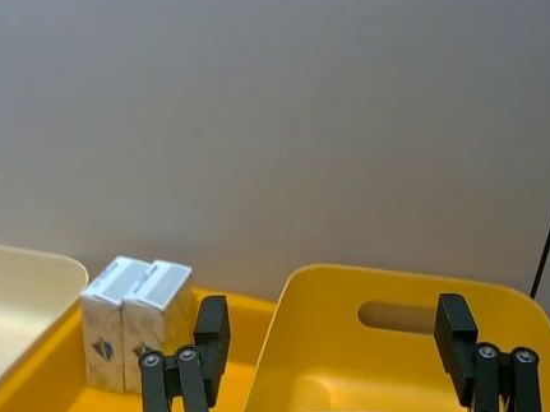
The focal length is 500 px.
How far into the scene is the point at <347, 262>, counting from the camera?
424 millimeters
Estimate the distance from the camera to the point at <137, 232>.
461 millimeters
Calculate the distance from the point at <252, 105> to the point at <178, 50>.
69 millimeters
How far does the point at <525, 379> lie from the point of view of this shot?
135 millimeters
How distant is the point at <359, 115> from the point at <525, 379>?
262 millimeters
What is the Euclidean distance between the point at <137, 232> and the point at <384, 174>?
228 millimeters
